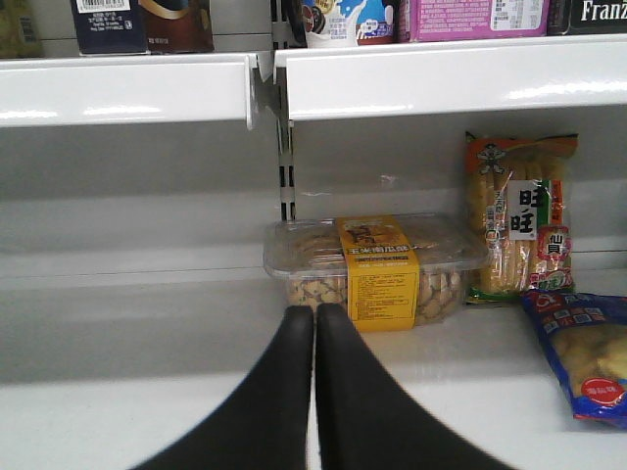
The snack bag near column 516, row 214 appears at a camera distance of 57 centimeters.
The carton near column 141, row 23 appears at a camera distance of 29 centimeters.
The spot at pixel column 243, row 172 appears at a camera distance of 62 centimeters.
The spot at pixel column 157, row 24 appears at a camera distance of 32 centimeters.
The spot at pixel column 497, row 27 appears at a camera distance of 30 centimeters.
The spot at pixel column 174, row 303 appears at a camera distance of 62 centimeters.
